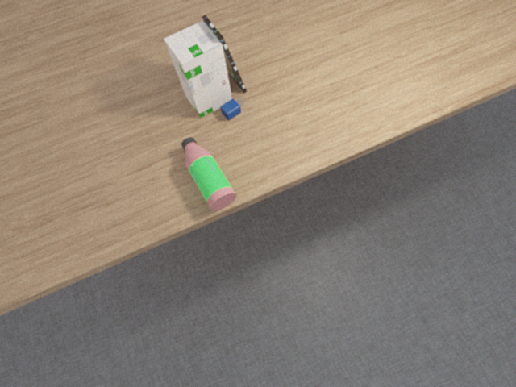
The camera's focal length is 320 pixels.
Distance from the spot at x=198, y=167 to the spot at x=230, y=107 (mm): 169 millimetres
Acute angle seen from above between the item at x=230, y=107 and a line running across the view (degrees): 38 deg
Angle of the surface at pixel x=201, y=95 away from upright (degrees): 0 deg
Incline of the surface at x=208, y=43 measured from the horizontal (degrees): 0 deg
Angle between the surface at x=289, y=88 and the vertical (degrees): 90 deg
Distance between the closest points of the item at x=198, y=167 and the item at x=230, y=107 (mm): 90 millimetres
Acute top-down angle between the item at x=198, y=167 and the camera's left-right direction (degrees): 59 deg
